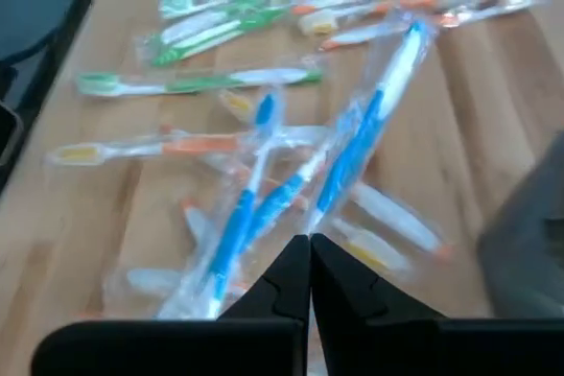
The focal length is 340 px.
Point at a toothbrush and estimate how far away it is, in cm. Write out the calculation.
Pixel: (99, 84)
Endpoints: (76, 85), (320, 79)
Size in the image = sqrt((320 - 76)^2 + (85 - 79)^2) = 244 px
True size: about 18.9 cm
Distance = focal length * true size / size in the image = 340 * 18.9 / 244 = 26.3 cm
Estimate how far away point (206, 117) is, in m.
0.250
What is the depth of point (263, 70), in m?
0.264
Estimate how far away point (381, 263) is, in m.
0.183
